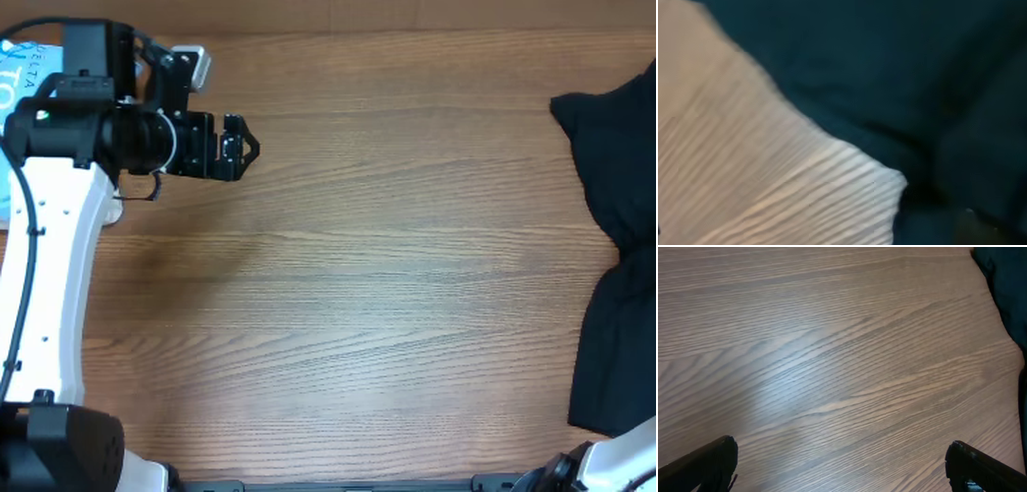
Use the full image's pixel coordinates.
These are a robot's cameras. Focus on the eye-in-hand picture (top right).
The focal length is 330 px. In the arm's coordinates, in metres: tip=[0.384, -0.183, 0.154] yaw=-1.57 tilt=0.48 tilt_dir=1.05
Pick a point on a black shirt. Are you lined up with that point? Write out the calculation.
Black shirt: pixel (911, 34)
Going straight down, the gripper lands at: (896, 114)
Error right in the picture ≈ 0.007 m
Error up in the picture ≈ 0.055 m
Picture right, in the arm's axes = (cos(yaw), sin(yaw)) = (cos(-1.57), sin(-1.57)) = (0.001, -1.000)
Picture up, in the arm's axes = (-sin(yaw), cos(yaw)) = (1.000, 0.001)
Move = error right · picture right + error up · picture up = 0.007 · (0.001, -1.000) + 0.055 · (1.000, 0.001) = (0.055, -0.007) m
New position = tip + move = (0.384, -0.183) + (0.055, -0.007) = (0.439, -0.190) m
Length of the move = √(0.055² + (-0.007)²) = 0.055 m
Lined up (within 0.02 m)? 0.055 ≥ 0.02, so no
